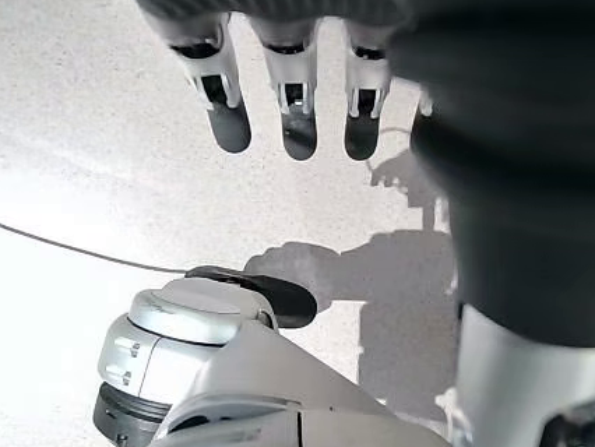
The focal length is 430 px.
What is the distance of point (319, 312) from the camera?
66.1 centimetres

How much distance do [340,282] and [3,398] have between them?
471 millimetres

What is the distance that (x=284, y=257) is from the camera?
0.654 metres

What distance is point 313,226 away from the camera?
0.671 m

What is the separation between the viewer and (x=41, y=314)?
57.2 centimetres

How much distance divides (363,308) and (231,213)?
0.837 ft

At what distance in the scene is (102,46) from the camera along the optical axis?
0.625 m

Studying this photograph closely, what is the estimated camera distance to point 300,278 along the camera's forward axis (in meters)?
0.657

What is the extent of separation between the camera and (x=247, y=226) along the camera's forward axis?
0.646 meters

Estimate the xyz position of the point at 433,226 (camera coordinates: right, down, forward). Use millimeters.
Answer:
(230, 6, 715)

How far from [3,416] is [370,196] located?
0.588 m

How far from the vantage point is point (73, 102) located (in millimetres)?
613

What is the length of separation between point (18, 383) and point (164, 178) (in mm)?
322

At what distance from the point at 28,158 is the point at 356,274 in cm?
47.7

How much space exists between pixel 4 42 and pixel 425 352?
0.736 metres

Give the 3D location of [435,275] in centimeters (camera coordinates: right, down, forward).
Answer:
(23.2, 8.8, 70.5)

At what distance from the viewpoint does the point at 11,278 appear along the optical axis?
57.2 centimetres

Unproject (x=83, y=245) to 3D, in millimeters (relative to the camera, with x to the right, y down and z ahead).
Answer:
(-284, 31, 595)
